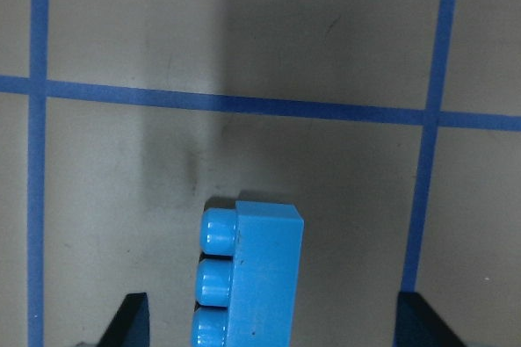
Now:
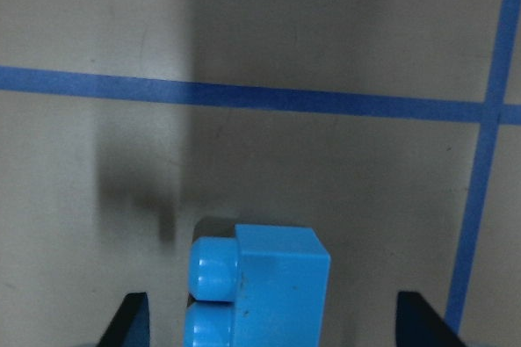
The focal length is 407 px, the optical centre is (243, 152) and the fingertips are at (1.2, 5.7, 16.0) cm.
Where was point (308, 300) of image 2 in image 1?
[288, 254]
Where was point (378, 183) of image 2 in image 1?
[344, 171]
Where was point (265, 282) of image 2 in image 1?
[255, 239]
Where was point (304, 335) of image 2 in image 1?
[285, 281]
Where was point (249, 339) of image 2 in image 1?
[243, 282]
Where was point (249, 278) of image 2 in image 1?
[243, 236]
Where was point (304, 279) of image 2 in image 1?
[284, 237]
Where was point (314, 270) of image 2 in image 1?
[292, 230]
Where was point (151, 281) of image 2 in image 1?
[171, 244]
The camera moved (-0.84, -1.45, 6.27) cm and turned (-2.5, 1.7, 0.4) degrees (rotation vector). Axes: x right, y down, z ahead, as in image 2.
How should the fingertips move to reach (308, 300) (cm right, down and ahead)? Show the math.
Same point in image 1: (288, 254)
Lens distortion: small
With the camera's turn undone = (288, 254) rotated by (2.5, -1.7, -0.4) degrees = (276, 235)
Disparity in y = 235 - 300 = -65 px
Pixels from centre = 235 - 152 = 83 px
Depth = (focal length × move down - pixels from centre × move ahead) / disparity = (407 × (-1.45) - 83 × 6.27) / (-65) = (-590.15 - 520.41) / (-65) = -1110.56 / (-65) = 17.1 cm
Right of the camera = (x - centre x) × depth / focal length = (308 - 243) × 17.1 / 407 = 2.7 cm
Down from the camera = (y - centre y) × depth / focal length = (300 - 152) × 17.1 / 407 = 6.2 cm
From the fingertips = (right, down, depth) - fingertips = (2.7, 6.2, 17.1) - (1.2, 5.7, 16.0) = (1.5, 0.5, 1.1) cm
If I closed now, would that point be between the fingertips? maybe
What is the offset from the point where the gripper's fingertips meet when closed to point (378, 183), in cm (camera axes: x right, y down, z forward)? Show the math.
Same point in image 1: (344, 171)
Lens distortion: small
With the camera's turn undone = (344, 171) rotated by (2.5, -1.7, -0.4) degrees = (331, 152)
Disparity in x = 331 - 378 = -47 px
Pixels from centre = 331 - 243 = 88 px
Depth = (focal length × move right - pixels from centre × move ahead) / disparity = (407 × (-0.84) - 88 × 6.27) / (-47) = (-341.88 - 551.76) / (-47) = -893.64 / (-47) = 19.0 cm
Right of the camera = (x - centre x) × depth / focal length = (378 - 243) × 19.0 / 407 = 6.3 cm
Down from the camera = (y - centre y) × depth / focal length = (183 - 152) × 19.0 / 407 = 1.4 cm
From the fingertips = (right, down, depth) - fingertips = (6.3, 1.4, 19.0) - (1.2, 5.7, 16.0) = (5.1, -4.3, 3.0) cm
If I closed now, would that point be between the fingertips? no
